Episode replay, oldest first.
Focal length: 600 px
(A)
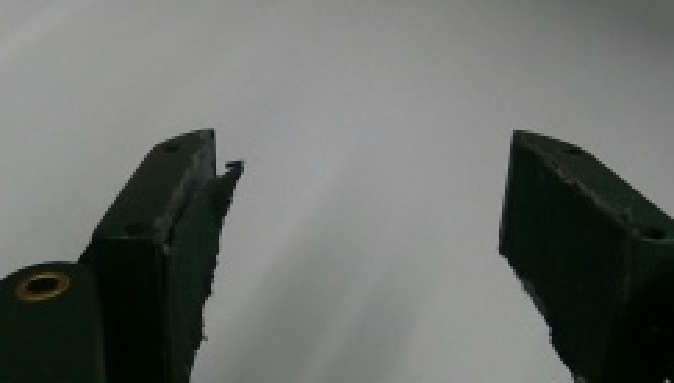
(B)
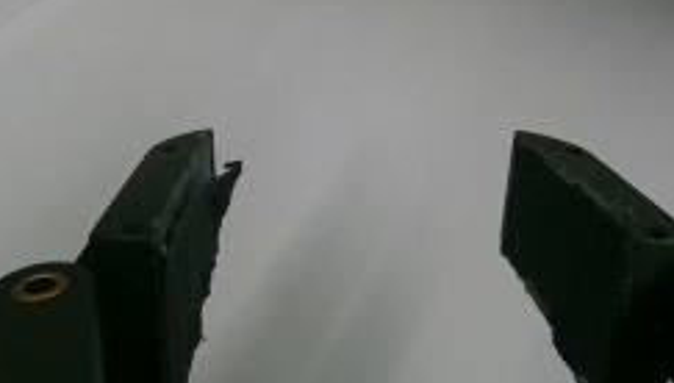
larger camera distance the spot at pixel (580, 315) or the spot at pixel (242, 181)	The spot at pixel (242, 181).
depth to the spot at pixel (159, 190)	81mm.
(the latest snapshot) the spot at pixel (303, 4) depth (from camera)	239mm.
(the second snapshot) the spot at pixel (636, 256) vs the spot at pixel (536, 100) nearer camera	The spot at pixel (636, 256).
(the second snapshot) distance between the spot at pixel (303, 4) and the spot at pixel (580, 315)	187mm.
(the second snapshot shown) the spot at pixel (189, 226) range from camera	82mm.
